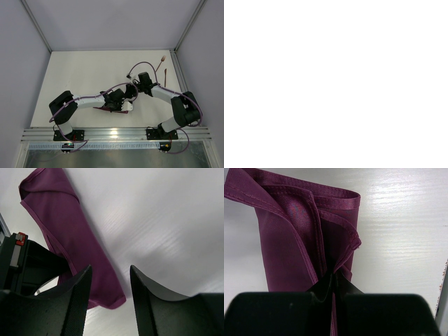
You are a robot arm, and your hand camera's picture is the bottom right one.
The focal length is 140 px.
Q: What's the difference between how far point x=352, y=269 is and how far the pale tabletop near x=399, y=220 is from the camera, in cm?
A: 2.5 cm
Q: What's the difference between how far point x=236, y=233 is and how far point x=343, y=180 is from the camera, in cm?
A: 2.9 cm
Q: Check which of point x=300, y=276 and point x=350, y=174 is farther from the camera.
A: point x=300, y=276
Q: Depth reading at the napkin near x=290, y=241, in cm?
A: 12.7 cm
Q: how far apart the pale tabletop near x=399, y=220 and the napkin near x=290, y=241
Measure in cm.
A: 10.4 cm
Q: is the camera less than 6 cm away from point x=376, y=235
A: no
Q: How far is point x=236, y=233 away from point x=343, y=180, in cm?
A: 12.8 cm
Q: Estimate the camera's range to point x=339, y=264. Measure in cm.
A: 12.1 cm
